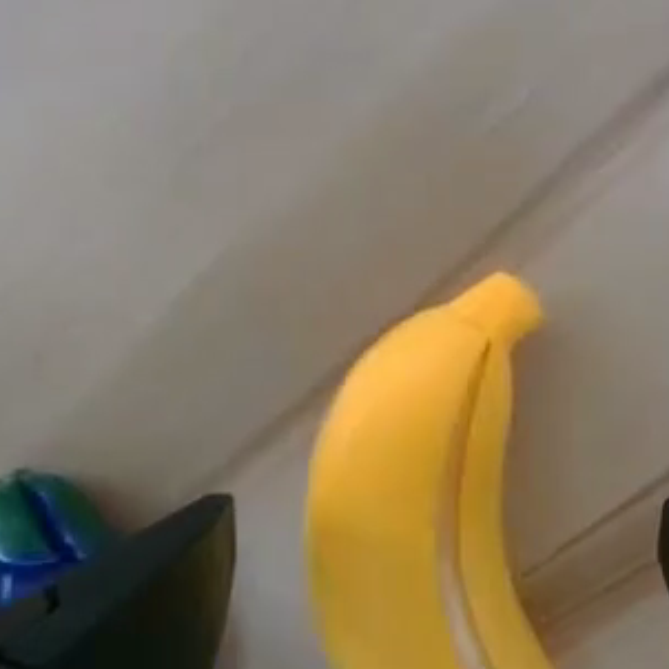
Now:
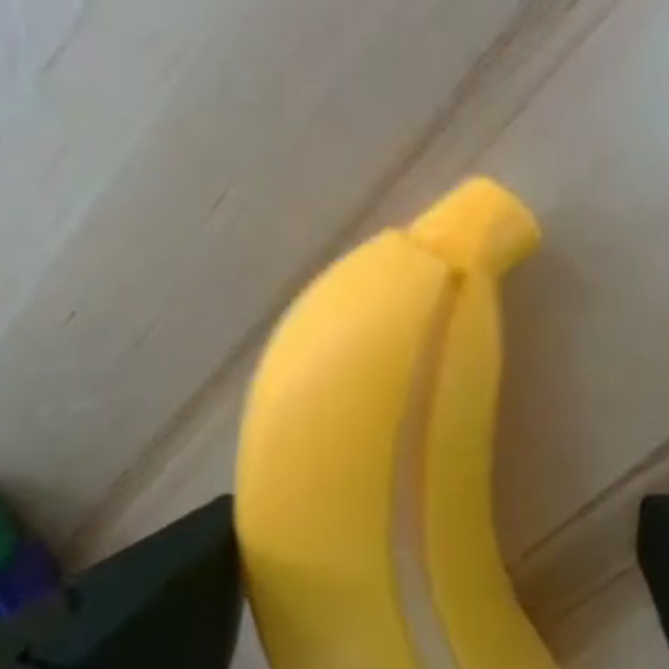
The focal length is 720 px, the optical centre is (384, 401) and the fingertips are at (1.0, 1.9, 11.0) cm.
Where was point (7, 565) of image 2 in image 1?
[95, 551]
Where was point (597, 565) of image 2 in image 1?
[584, 582]
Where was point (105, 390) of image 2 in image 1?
[196, 414]
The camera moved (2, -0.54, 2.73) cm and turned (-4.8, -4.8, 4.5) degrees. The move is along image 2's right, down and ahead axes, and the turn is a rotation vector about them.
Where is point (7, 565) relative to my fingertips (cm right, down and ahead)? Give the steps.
In image 1: (95, 551)
Lens distortion: small
Corrected for the turn = (95, 551) rotated by (4.8, 4.8, -4.5) degrees = (176, 505)
Parallax in x = 176 - 7 = 169 px
Pixels from centre = 176 - 384 = -208 px
Depth = (focal length * move right - pixels from centre * move ahead) / parallax = (720 * 2 - (-208) * 2.73) / 169 = (1440 - (-567.84)) / 169 = 2007.84 / 169 = 11.9 cm
Right of the camera = (x - centre x) * depth / focal length = (7 - 384) * 11.9 / 720 = -6.2 cm
Down from the camera = (y - centre y) * depth / focal length = (565 - 401) * 11.9 / 720 = 2.7 cm
Offset = (right, down, depth) - fingertips = (-6.2, 2.7, 11.9) - (1.0, 1.9, 11.0) = (-7.2, 0.8, 0.9) cm
Between the fingers? no
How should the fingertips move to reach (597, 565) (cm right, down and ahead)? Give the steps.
In image 1: (584, 582)
Lens distortion: small
Corrected for the turn = (584, 582) rotated by (4.8, 4.8, -4.5) degrees = (658, 505)
Parallax in x = 658 - 597 = 61 px
Pixels from centre = 658 - 384 = 274 px
Depth = (focal length * move right - pixels from centre * move ahead) / parallax = (720 * 2 - 274 * 2.73) / 61 = (1440 - 748.02) / 61 = 691.98 / 61 = 11.3 cm
Right of the camera = (x - centre x) * depth / focal length = (597 - 384) * 11.3 / 720 = 3.3 cm
Down from the camera = (y - centre y) * depth / focal length = (565 - 401) * 11.3 / 720 = 2.6 cm
Offset = (right, down, depth) - fingertips = (3.3, 2.6, 11.3) - (1.0, 1.9, 11.0) = (2.3, 0.7, 0.3) cm
Between the fingers? maybe
